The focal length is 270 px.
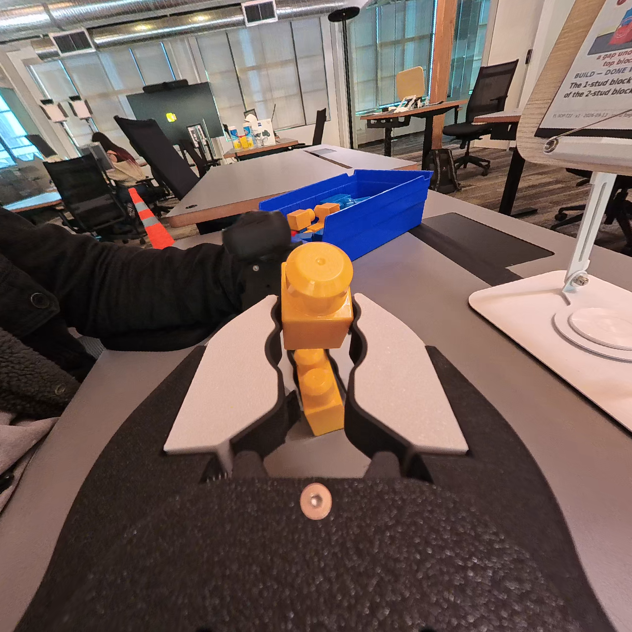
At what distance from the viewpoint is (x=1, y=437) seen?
0.778 feet

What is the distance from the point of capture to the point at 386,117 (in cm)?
286.1

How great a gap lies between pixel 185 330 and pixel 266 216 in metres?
0.267

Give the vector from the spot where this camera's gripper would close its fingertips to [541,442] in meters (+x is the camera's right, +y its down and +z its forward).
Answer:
(0.171, 0.105, 0.057)

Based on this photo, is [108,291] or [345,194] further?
[345,194]

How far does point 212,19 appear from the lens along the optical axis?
15.375 feet

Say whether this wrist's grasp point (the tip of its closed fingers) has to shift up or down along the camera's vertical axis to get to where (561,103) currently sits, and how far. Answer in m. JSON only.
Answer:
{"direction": "up", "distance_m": 0.191}

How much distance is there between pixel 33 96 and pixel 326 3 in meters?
5.498

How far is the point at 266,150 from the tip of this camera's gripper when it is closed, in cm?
314.7

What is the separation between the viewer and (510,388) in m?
0.241

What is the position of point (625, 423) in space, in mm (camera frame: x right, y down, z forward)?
(232, 81, 199)

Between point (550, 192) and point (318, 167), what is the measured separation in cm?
279.4

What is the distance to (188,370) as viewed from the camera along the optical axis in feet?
0.273

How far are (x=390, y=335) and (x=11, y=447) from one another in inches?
14.04

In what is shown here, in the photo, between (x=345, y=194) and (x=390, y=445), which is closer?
(x=390, y=445)

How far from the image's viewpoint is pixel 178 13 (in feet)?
14.898

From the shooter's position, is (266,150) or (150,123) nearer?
(150,123)

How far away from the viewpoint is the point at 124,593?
3.9cm

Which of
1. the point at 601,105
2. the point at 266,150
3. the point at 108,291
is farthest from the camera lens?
the point at 266,150

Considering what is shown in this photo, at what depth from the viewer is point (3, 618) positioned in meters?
0.169

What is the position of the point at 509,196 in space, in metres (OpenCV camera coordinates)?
(1.540, -0.952, 2.115)

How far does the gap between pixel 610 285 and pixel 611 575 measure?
0.315m

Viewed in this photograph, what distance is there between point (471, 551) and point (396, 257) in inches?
18.41

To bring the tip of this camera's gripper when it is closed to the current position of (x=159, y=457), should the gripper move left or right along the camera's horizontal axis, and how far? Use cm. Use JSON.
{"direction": "left", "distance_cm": 3.6}

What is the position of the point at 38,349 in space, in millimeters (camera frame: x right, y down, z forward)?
(-318, 38, 304)

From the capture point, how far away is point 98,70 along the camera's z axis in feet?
16.113

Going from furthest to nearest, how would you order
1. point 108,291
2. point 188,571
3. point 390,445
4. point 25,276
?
point 108,291
point 25,276
point 390,445
point 188,571
